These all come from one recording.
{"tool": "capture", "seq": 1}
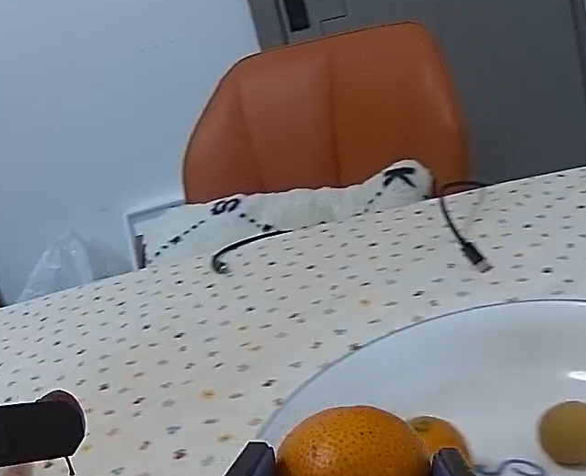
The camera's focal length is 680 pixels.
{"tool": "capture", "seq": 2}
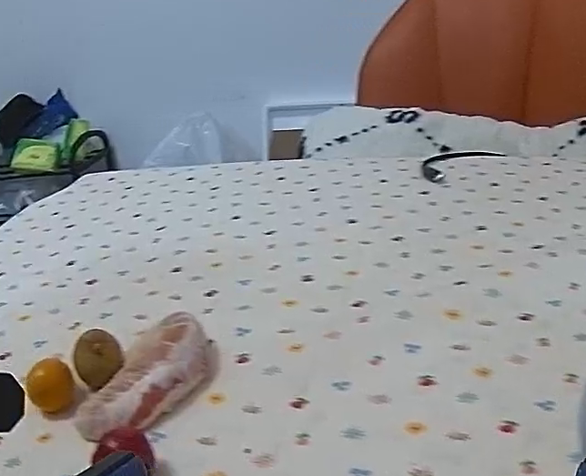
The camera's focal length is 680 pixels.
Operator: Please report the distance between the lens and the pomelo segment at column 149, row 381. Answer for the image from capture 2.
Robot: roughly 0.29 meters
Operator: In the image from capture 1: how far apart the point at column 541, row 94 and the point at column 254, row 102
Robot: roughly 1.03 meters
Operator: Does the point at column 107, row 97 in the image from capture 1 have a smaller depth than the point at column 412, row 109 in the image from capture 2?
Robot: no
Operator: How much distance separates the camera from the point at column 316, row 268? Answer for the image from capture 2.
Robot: roughly 0.41 meters
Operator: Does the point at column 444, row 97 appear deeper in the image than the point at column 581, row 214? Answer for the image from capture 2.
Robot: yes
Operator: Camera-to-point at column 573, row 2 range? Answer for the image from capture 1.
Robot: roughly 1.69 meters
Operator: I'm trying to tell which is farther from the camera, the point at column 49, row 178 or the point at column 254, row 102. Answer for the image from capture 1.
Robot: the point at column 49, row 178
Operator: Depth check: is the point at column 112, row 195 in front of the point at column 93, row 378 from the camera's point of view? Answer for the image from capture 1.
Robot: no
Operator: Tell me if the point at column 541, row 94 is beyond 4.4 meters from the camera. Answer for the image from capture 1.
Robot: no
